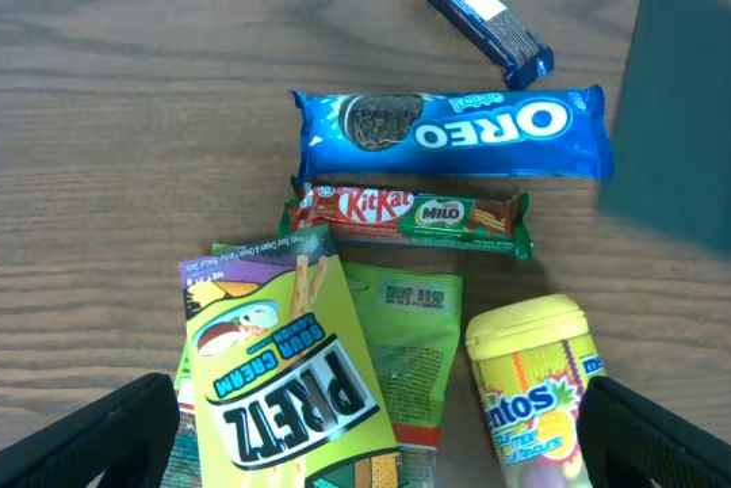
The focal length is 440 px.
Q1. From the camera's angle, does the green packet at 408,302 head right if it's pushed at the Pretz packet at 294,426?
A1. No

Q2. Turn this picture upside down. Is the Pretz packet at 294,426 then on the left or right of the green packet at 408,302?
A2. Right

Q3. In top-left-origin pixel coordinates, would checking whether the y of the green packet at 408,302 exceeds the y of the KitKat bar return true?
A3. Yes

